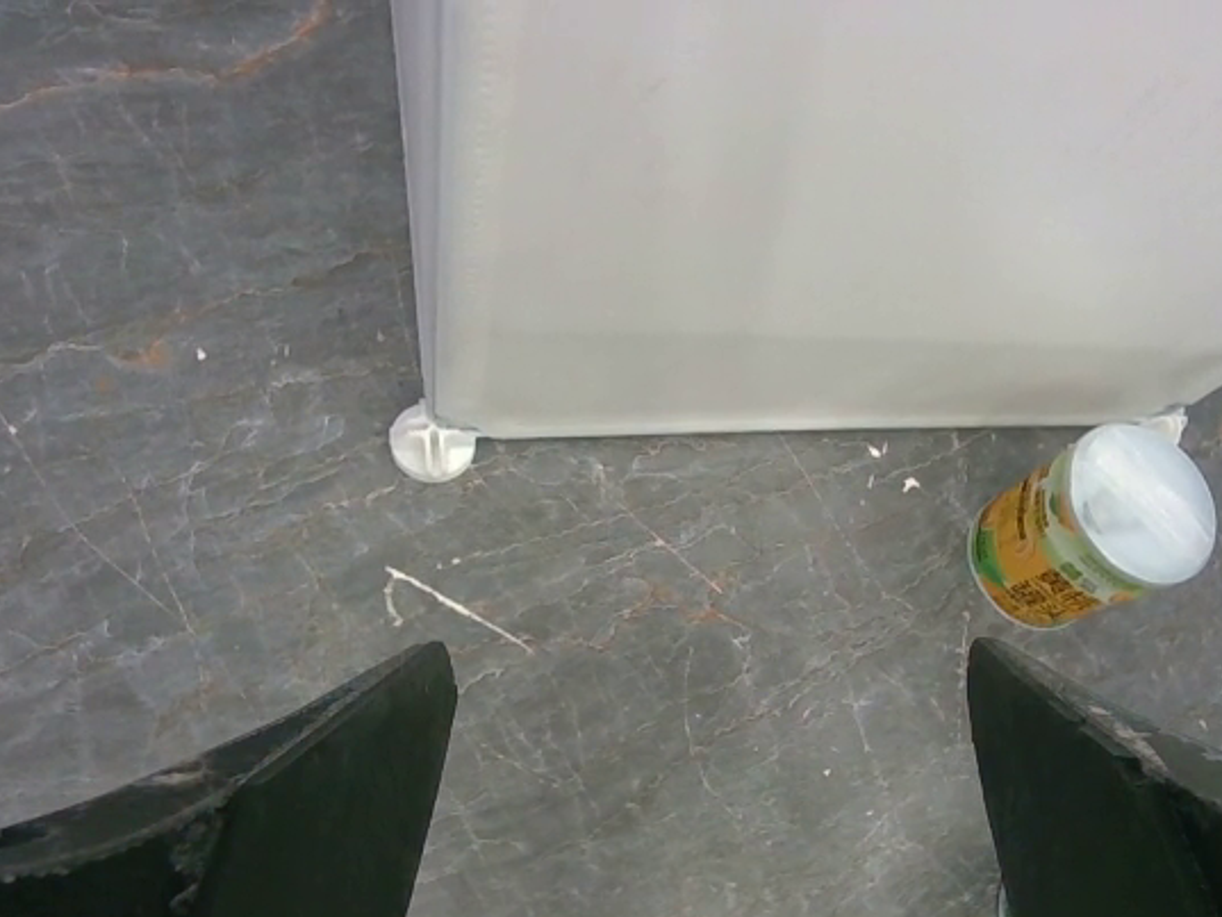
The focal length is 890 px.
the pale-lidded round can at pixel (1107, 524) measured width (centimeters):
7
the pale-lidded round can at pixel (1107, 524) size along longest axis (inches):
4
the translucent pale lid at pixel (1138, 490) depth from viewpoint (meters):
0.38
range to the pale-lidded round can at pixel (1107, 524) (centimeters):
38
